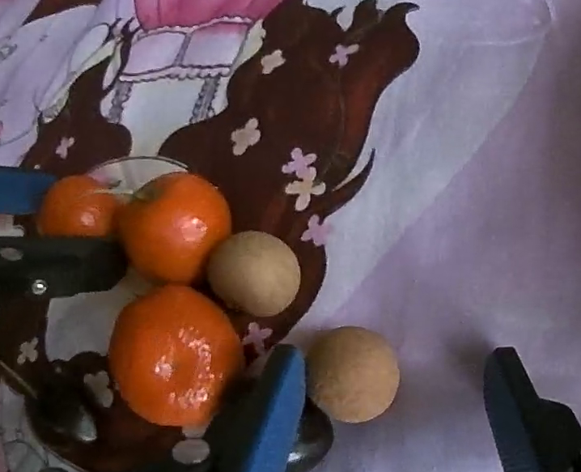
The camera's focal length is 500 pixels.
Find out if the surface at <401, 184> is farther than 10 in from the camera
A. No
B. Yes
A.
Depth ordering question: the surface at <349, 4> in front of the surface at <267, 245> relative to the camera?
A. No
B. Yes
A.
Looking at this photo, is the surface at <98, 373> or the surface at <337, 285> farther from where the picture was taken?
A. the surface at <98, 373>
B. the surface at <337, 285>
A.
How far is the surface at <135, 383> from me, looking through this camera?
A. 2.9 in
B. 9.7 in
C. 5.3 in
C.
